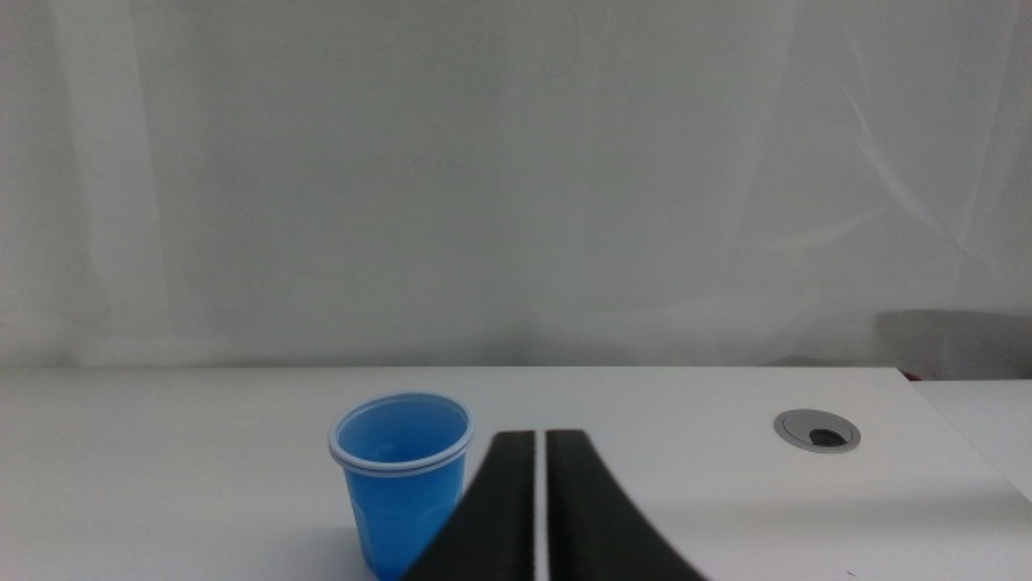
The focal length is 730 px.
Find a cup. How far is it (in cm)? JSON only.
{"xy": [400, 478], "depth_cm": 34.2}
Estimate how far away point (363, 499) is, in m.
0.355
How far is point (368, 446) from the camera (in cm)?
39.8
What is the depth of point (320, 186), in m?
0.566
